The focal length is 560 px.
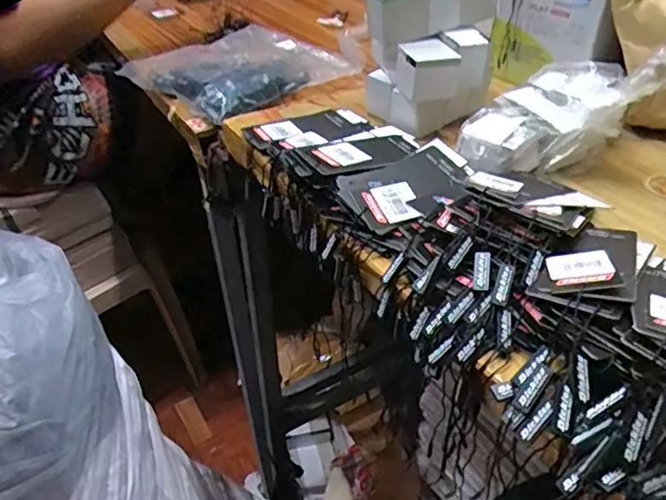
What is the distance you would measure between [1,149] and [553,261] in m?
0.898

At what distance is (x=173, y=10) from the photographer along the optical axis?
1.074 m

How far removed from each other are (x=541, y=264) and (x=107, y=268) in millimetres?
984

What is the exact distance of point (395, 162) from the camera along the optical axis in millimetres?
461

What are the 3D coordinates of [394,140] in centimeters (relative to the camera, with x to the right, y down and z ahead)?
(5.7, -10.1, 51.9)

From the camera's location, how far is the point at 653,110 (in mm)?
532

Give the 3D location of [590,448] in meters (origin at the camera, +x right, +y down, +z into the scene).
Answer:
(0.127, 0.097, 0.276)

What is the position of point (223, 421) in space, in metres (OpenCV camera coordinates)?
(-0.258, 0.406, 1.329)

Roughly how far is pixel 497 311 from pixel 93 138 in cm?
88.7

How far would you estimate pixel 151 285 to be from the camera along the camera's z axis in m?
1.213

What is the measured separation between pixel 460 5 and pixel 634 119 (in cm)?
20.0

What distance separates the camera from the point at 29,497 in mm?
393

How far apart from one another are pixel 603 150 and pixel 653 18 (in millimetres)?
118

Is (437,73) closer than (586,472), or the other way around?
(586,472)

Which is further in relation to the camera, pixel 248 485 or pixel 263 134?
pixel 248 485

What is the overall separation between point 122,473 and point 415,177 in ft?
1.230

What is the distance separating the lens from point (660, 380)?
264 millimetres

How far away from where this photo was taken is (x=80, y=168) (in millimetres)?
988

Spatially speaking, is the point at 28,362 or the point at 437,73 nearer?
the point at 28,362

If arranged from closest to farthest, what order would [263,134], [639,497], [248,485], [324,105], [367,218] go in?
1. [639,497]
2. [367,218]
3. [263,134]
4. [324,105]
5. [248,485]

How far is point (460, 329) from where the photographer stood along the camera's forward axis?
0.343 metres

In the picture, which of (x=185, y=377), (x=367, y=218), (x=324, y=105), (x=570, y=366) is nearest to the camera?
(x=570, y=366)

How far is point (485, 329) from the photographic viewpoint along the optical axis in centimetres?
33.6
